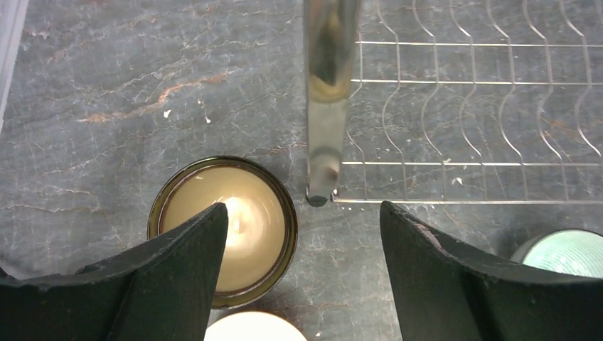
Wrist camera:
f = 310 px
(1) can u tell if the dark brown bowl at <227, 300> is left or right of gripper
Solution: left
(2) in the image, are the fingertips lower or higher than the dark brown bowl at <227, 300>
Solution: higher
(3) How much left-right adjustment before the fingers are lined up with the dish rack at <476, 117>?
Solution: right by 19.5 centimetres
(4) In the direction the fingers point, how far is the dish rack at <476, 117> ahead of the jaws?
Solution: 18.4 centimetres
